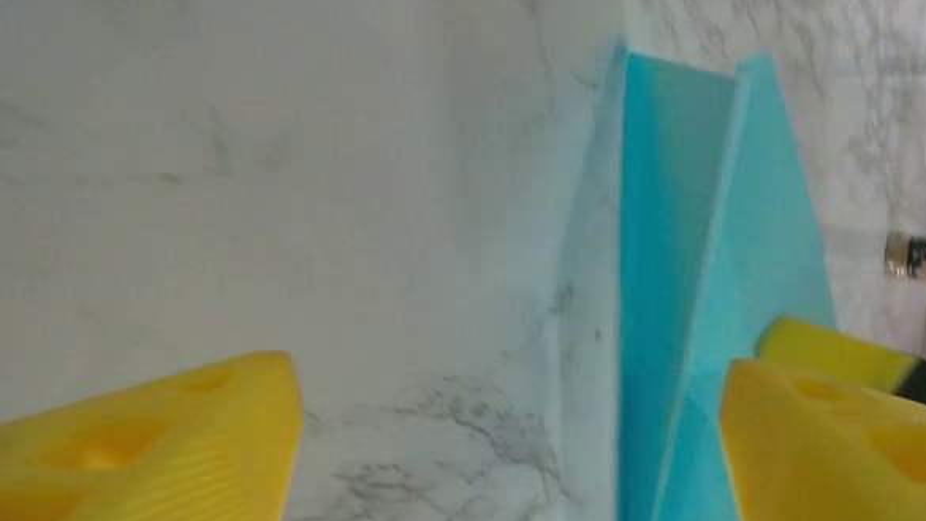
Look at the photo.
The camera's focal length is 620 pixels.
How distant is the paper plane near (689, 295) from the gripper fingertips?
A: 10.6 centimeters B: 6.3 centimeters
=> A
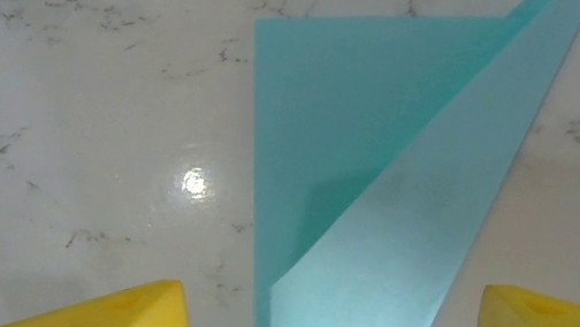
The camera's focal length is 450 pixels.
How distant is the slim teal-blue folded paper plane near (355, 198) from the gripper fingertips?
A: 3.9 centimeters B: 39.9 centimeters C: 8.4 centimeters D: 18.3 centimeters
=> A
